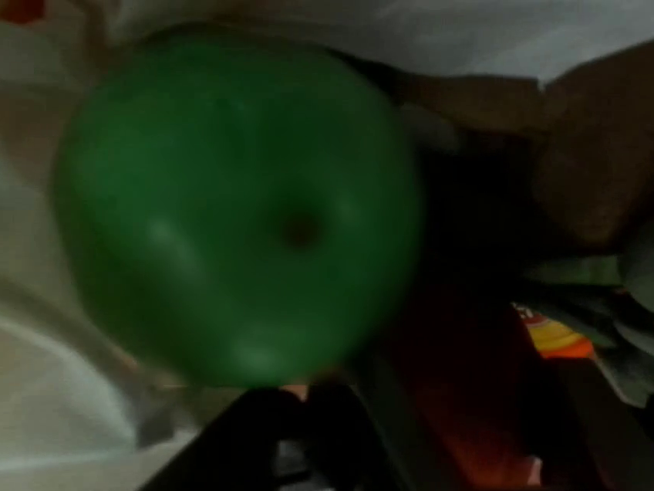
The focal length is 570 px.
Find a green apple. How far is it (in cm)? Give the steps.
Pixel: (237, 208)
Endpoints: (54, 179), (420, 244)
Apparent size = sqrt((420 - 54)^2 + (244 - 179)^2) = 372 px
Physical size: about 7.3 cm
Distance = focal length * physical size / apparent size = 570 * 7.3 / 372 = 11.2 cm
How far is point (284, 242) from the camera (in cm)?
10.7
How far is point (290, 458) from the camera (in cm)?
11.2
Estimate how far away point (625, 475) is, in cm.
8.9
